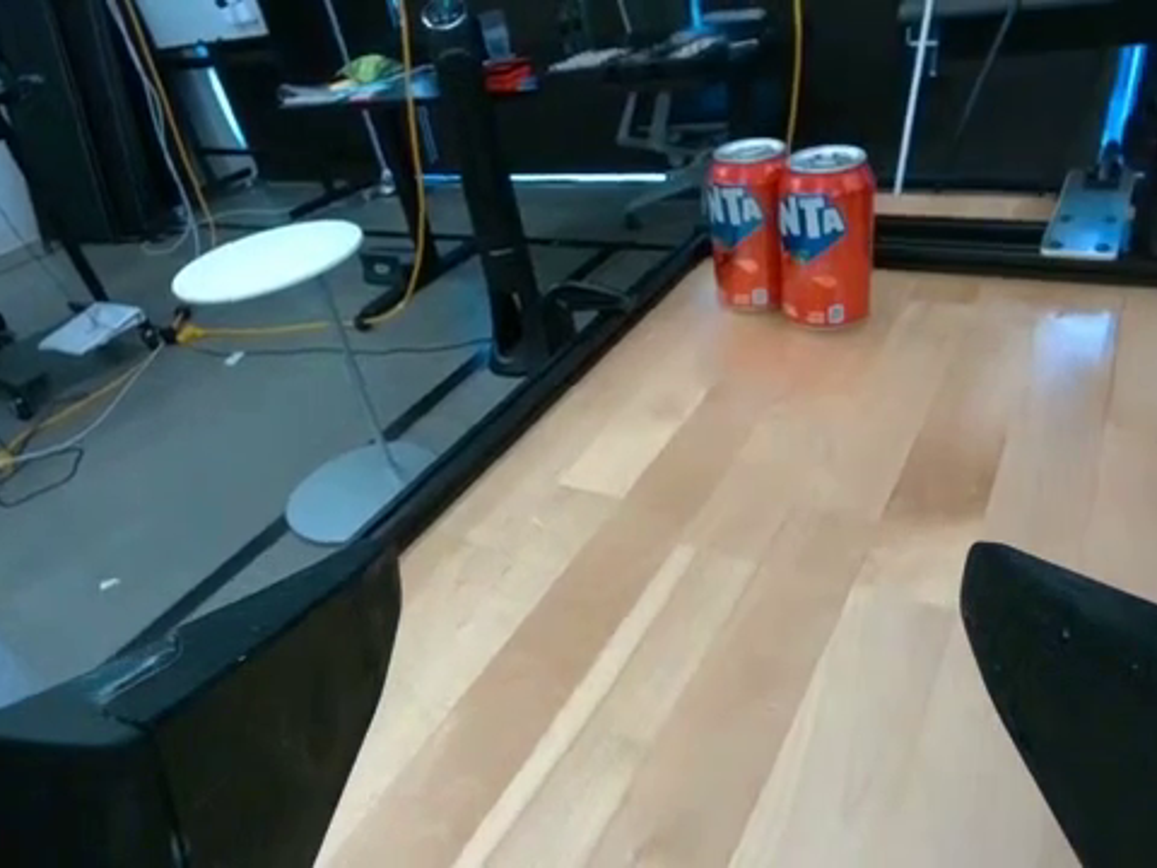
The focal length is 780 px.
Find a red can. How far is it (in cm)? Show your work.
Pixel: (827, 182)
Opposite edges: (826, 148), (826, 326)
Apparent span = 326 − 148 = 178 px
True span ≈ 12.6 cm
Depth = focal length × true span ÷ apparent span = 780 × 12.6 ÷ 178 = 55.2 cm
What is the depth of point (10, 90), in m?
3.278
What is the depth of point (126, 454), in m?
2.643
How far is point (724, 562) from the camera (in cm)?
40.8
